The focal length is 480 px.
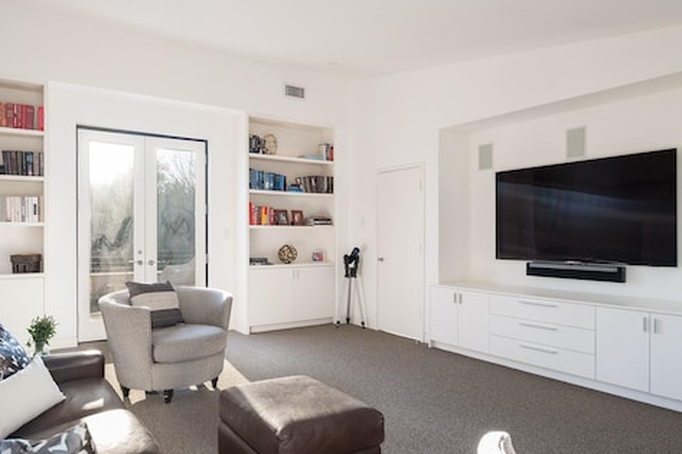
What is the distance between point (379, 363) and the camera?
14.9 ft

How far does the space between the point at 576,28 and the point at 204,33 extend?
332cm

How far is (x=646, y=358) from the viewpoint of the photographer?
361cm

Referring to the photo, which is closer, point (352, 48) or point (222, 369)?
point (222, 369)

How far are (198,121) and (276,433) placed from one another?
4.68 meters

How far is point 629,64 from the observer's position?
13.0 ft

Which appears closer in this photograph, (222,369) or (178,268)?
(222,369)

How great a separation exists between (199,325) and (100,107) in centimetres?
286

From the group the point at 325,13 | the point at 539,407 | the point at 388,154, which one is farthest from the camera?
the point at 388,154

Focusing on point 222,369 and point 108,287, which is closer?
point 222,369

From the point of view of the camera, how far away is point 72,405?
214 cm

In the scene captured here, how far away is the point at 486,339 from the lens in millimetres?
4678

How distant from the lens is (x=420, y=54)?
5.03m

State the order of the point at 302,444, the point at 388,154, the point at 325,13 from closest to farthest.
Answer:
the point at 302,444 → the point at 325,13 → the point at 388,154

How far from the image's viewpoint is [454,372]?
4342 mm

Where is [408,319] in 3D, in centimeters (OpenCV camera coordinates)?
(79, 110, 571)

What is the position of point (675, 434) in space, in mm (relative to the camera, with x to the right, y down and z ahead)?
(2068, 1293, 3084)

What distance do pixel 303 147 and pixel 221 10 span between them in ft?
8.82

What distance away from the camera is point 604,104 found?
4.47 meters

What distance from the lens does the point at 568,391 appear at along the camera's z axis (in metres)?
3.91

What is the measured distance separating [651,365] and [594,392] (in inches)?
19.6

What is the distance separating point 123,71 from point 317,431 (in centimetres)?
438

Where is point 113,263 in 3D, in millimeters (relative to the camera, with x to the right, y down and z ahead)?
(-2541, 402, 5181)
